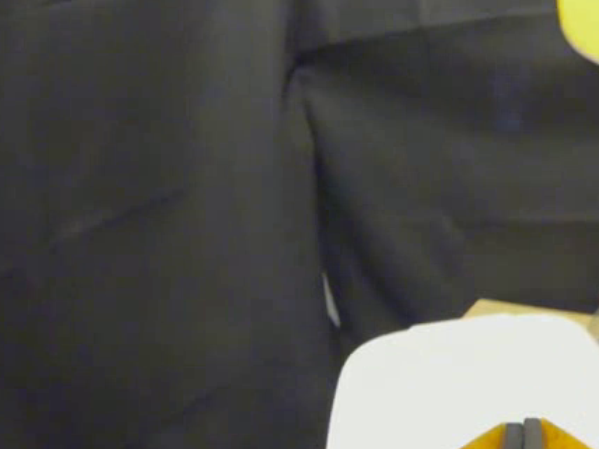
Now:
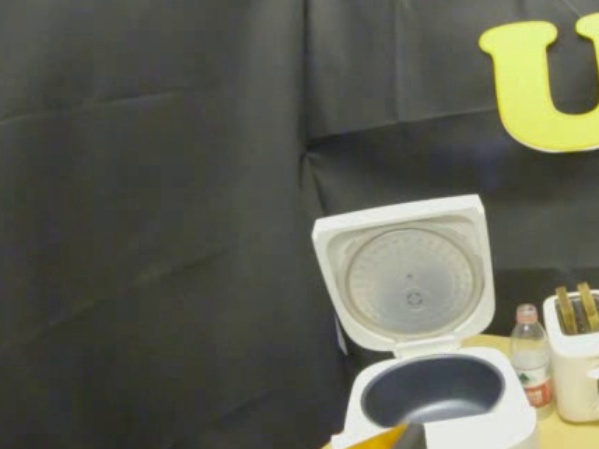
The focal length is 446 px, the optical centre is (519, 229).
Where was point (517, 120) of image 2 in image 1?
[583, 27]
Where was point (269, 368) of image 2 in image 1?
[241, 346]
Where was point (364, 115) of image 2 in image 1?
[375, 23]
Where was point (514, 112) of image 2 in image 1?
[580, 17]
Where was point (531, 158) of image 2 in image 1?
[594, 80]
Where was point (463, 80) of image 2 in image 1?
out of view
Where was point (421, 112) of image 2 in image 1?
[451, 15]
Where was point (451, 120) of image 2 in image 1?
[489, 26]
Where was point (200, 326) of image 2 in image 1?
[150, 295]
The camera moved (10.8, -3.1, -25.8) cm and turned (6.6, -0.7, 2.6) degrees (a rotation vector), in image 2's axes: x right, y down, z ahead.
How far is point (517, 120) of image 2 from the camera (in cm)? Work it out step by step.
Same point in image 1: (583, 27)
Lens distortion: too large to triangulate
Estimated depth ~ 101.4 cm
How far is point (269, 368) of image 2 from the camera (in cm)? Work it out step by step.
Same point in image 1: (241, 346)
Lens distortion: too large to triangulate
Estimated depth ~ 96.7 cm
